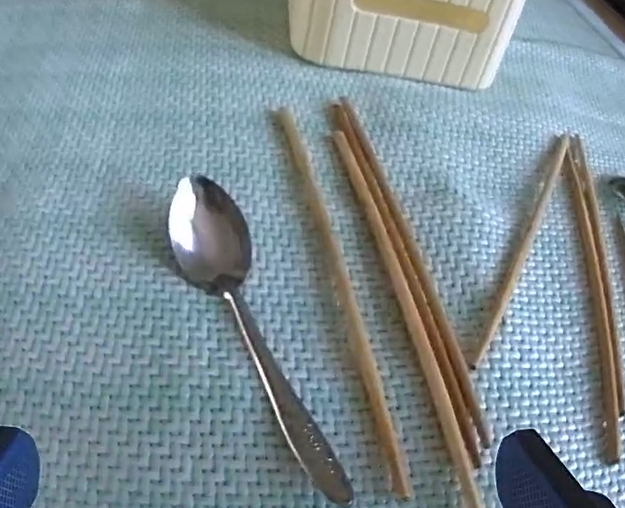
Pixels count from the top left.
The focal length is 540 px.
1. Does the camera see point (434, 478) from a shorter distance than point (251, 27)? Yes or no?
yes
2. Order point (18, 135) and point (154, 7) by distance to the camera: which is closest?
point (18, 135)
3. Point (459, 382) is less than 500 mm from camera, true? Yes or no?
yes
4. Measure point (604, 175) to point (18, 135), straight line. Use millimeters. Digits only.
402
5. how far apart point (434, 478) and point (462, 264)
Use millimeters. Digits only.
114
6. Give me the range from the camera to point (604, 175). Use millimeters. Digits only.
367
